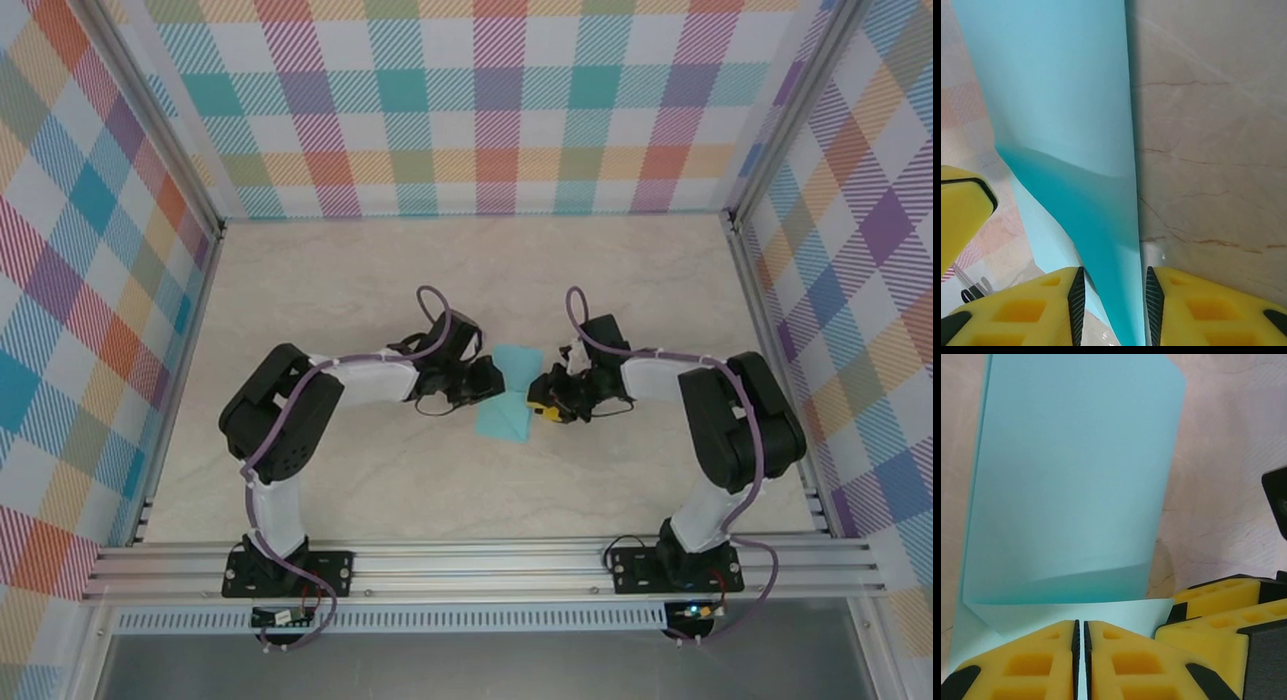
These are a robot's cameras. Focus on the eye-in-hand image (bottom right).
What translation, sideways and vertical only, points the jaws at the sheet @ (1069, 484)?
0.2 inches to the left / 1.6 inches up
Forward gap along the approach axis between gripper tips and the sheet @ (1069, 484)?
1.4 inches
